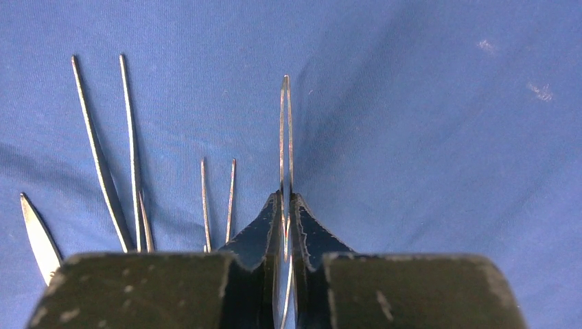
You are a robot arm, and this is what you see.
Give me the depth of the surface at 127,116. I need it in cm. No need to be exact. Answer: ~14 centimeters
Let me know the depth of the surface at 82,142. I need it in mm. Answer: ~140 millimeters
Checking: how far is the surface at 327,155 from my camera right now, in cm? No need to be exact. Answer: ~16 centimeters
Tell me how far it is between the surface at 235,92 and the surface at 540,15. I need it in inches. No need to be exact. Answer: ~6 inches
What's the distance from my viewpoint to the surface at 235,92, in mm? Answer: ~140 millimeters
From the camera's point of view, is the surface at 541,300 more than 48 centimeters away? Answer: no
